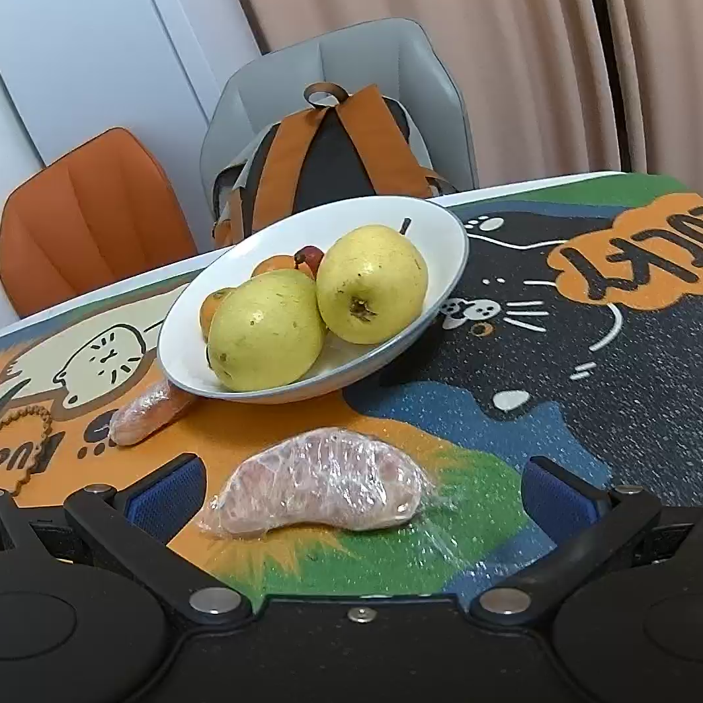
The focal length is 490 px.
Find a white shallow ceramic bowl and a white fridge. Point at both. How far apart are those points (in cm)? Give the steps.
White shallow ceramic bowl: pixel (437, 233), depth ≈ 31.1 cm
White fridge: pixel (121, 24), depth ≈ 82.4 cm
Difference across the image ≈ 84.8 cm
Depth difference = 82.4 - 31.1 = 51.3 cm
Total distance = √(difference across the image² + depth difference²) = √(84.8² + 51.3²) = 99.1 cm
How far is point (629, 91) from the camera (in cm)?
117.6
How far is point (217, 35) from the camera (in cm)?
97.7
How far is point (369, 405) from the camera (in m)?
0.26
